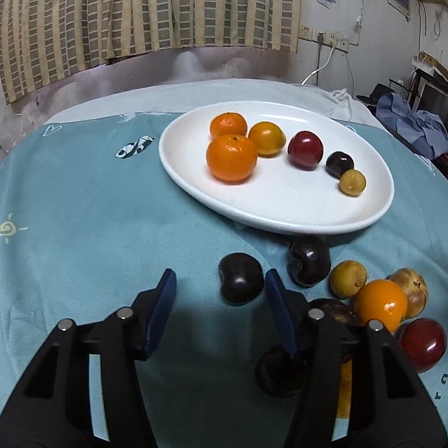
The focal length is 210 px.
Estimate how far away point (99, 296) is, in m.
0.122
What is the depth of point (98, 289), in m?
0.125
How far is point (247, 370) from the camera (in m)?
0.096
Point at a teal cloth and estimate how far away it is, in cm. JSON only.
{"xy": [81, 213], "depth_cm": 17.1}
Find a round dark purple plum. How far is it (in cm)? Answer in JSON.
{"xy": [240, 282], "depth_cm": 11.5}
